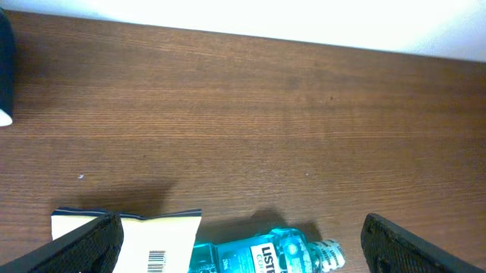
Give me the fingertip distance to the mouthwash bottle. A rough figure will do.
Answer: 7 in
